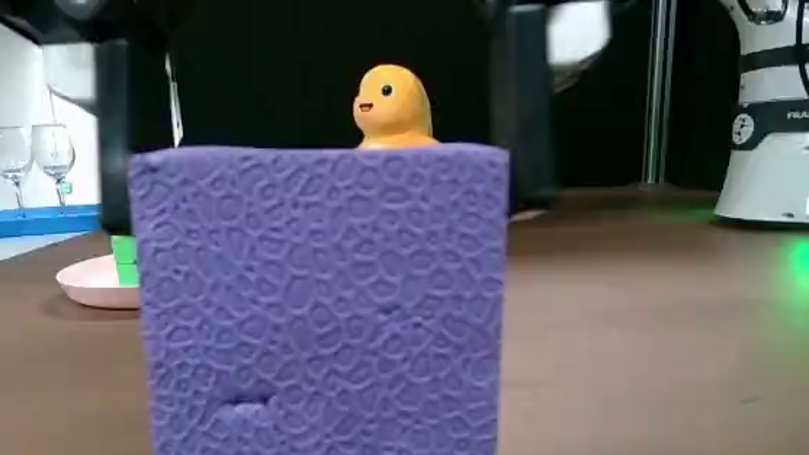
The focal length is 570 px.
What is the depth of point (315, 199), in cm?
8.4
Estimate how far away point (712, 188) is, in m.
1.146
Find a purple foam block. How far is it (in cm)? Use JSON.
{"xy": [321, 285], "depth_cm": 8.7}
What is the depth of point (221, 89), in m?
1.292
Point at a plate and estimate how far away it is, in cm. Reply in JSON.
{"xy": [89, 284], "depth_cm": 50.2}
